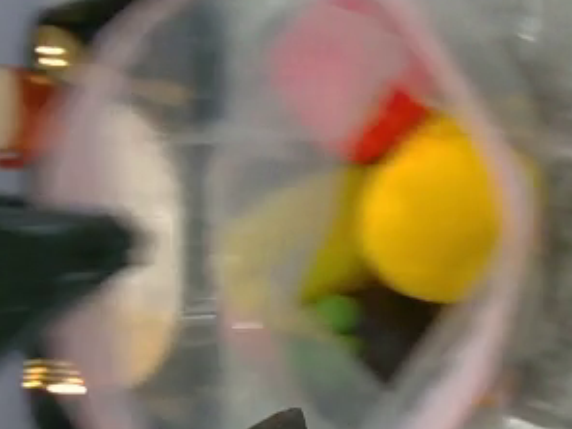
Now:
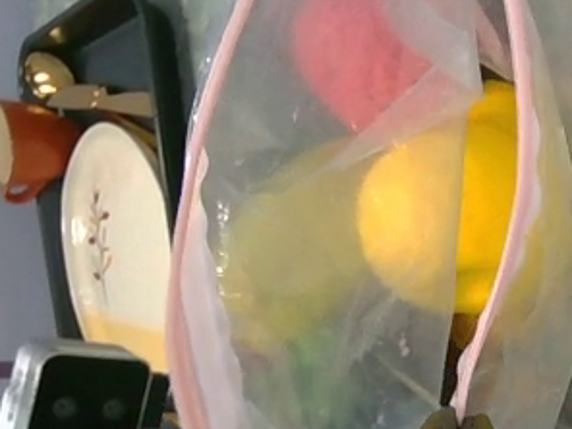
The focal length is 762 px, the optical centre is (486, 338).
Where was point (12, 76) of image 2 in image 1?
[18, 42]
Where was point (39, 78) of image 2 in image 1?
[52, 51]
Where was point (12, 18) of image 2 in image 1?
out of view
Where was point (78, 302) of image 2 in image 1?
hidden
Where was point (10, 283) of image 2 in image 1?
out of view
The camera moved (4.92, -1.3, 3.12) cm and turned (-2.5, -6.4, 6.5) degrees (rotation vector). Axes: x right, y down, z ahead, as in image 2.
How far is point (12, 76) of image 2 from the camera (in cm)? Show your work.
In image 1: (18, 42)
Lens distortion: too large to triangulate
Depth ≈ 65.3 cm
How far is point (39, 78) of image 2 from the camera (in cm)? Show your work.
In image 1: (52, 51)
Lens distortion: too large to triangulate
Depth ≈ 58.0 cm
